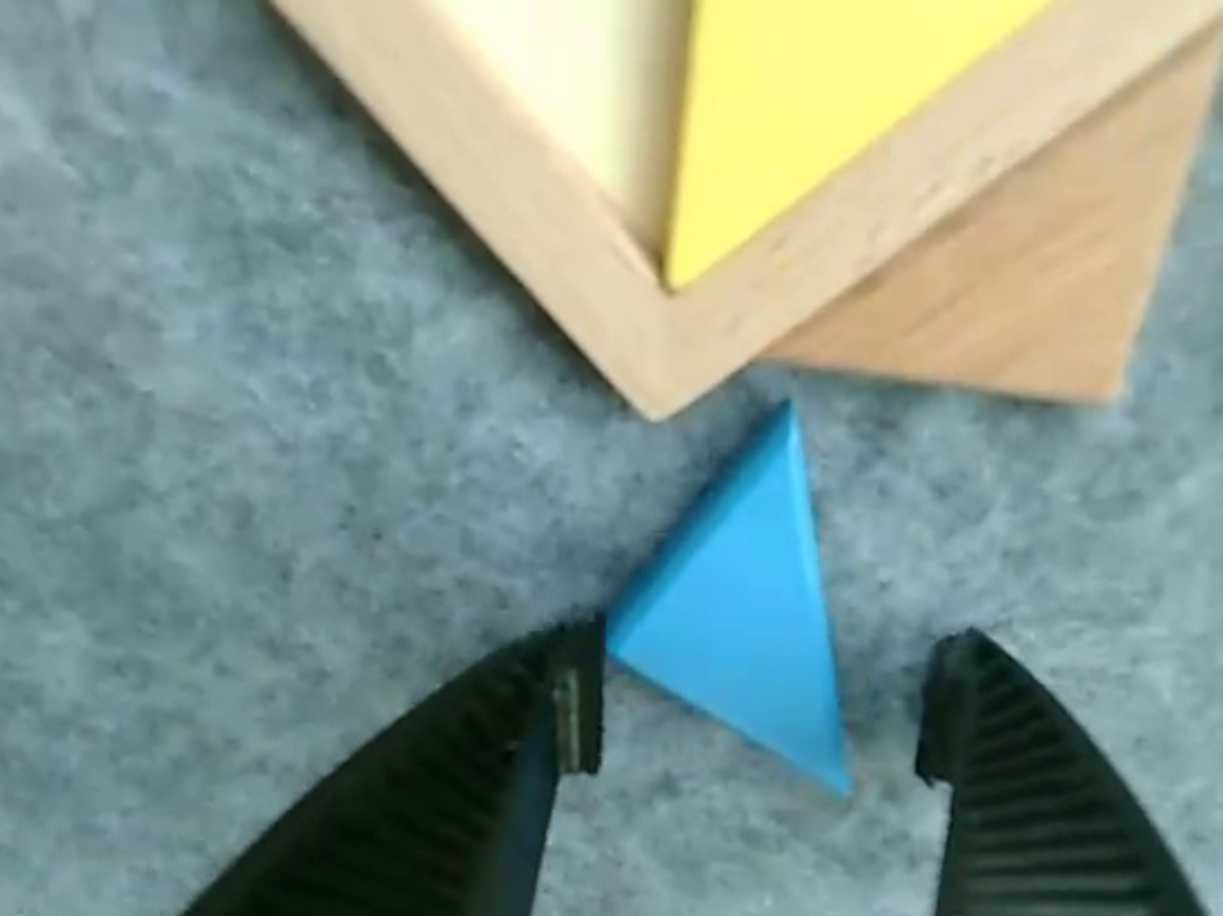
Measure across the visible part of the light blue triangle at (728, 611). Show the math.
Real size ~ 2.4 cm
Edge pixels: (606, 630), (822, 597)
Apparent size = sqrt((822 - 606)**2 + (630 - 597)**2) = 219 px
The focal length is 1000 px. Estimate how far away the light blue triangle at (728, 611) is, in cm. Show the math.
Depth = focal length * real size / apparent size = 1000 * 2.4 / 219 = 11.0 cm
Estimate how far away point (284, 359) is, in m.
0.10
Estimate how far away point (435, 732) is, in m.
0.10
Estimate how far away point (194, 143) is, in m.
0.10
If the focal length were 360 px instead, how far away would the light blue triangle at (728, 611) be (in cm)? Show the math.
Depth = focal length * real size / apparent size = 360 * 2.4 / 219 = 3.9 cm
